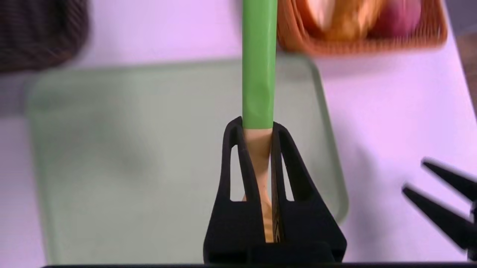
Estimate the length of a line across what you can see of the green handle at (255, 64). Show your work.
True size ≈ 1.7 cm
Endpoints: (242, 64), (275, 64)
Apparent size = 275 − 242 = 33 px
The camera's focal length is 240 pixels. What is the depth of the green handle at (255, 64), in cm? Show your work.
Depth = focal length × true size ÷ apparent size = 240 × 1.7 ÷ 33 = 12.4 cm
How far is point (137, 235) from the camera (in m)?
0.279
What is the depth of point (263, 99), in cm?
12.4
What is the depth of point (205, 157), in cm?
31.9
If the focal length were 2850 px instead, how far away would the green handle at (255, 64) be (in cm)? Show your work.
Depth = focal length × true size ÷ apparent size = 2850 × 1.7 ÷ 33 = 146.8 cm
